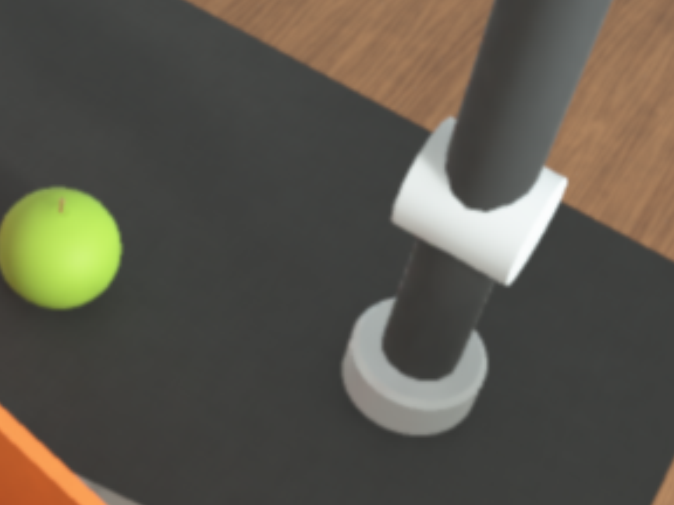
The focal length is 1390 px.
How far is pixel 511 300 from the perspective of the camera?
3.041 feet

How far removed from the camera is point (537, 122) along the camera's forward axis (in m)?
0.66

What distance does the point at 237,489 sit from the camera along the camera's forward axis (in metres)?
0.79

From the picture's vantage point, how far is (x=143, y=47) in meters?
1.02

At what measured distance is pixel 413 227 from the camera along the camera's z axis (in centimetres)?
73.6

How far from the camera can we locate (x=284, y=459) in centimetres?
81.2

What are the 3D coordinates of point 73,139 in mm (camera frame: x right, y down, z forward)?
(-178, -76, 947)

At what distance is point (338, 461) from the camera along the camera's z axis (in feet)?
2.69

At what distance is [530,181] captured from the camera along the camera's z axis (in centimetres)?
69.8

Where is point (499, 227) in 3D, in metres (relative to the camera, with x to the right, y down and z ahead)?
(0.083, -0.012, 0.709)

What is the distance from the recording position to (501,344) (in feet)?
2.95
